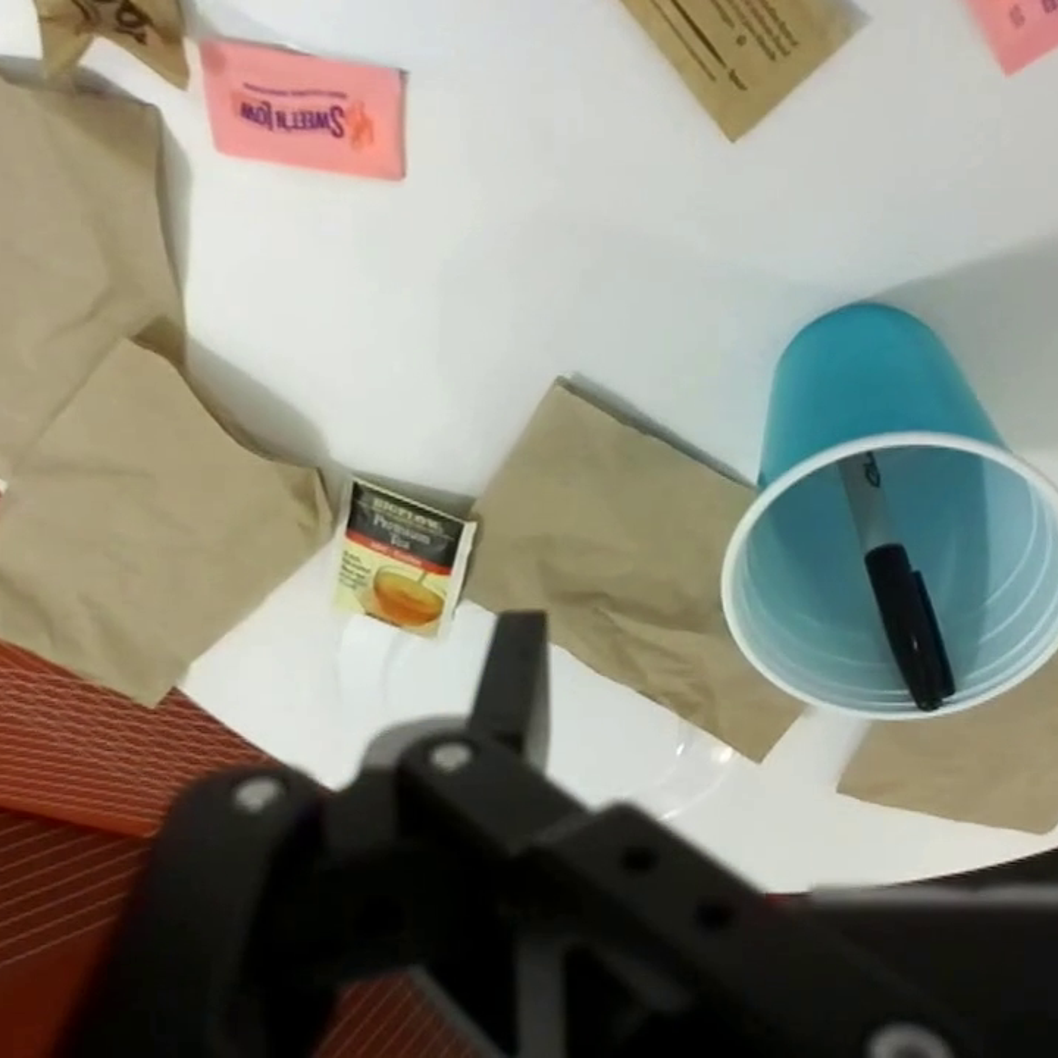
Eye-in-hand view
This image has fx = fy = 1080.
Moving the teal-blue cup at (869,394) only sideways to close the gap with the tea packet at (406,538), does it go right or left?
left

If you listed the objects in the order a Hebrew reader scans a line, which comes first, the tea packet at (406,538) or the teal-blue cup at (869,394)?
the teal-blue cup

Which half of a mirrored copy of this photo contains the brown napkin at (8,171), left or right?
right

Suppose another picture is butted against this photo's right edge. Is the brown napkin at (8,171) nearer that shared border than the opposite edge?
no

